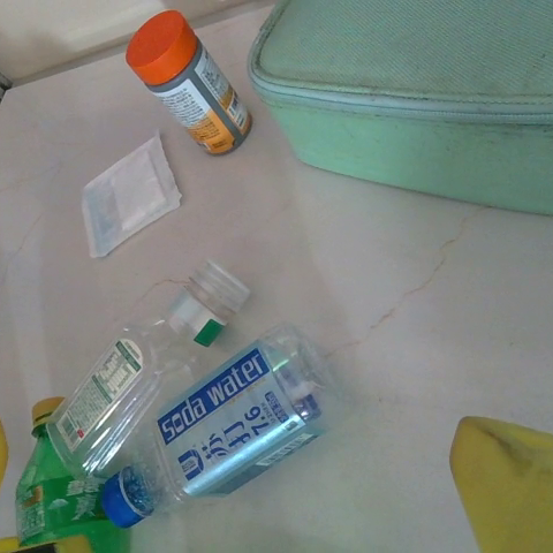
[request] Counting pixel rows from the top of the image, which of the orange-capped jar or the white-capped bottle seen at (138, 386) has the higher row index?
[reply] The white-capped bottle.
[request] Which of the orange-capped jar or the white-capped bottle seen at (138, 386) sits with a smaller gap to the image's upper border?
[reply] The orange-capped jar.
